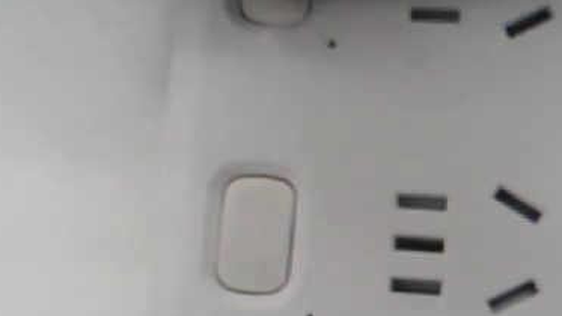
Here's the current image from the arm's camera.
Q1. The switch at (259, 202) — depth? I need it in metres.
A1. About 0.113 metres.

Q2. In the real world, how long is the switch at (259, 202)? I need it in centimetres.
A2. About 1.8 centimetres.

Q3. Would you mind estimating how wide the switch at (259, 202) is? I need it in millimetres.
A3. About 11 millimetres.

